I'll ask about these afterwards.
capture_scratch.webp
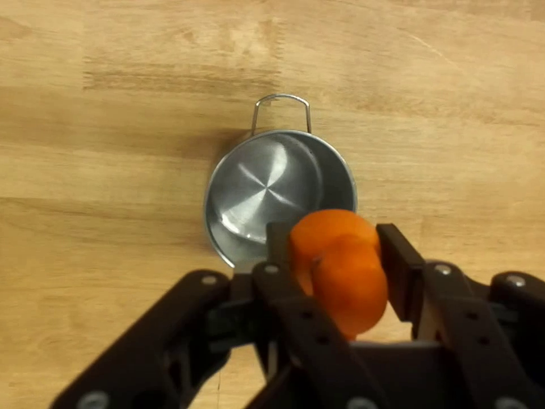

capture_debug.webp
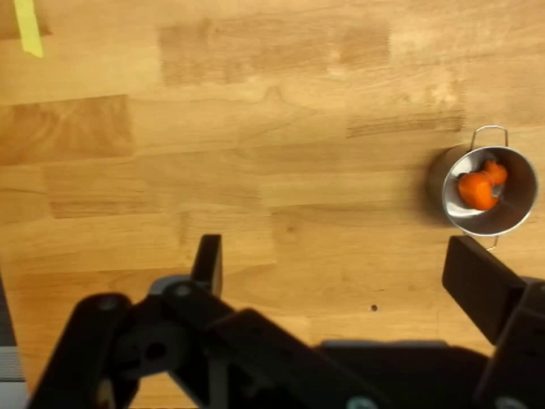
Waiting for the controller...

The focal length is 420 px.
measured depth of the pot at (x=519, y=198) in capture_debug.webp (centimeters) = 45.9
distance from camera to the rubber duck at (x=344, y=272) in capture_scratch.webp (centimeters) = 14.0
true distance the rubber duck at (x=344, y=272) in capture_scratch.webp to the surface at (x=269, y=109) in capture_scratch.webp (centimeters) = 18.9
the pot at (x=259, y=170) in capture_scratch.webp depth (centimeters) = 29.5
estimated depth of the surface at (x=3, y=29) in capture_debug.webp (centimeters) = 50.0
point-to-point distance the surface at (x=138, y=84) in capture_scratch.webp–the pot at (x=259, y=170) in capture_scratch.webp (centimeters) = 10.3
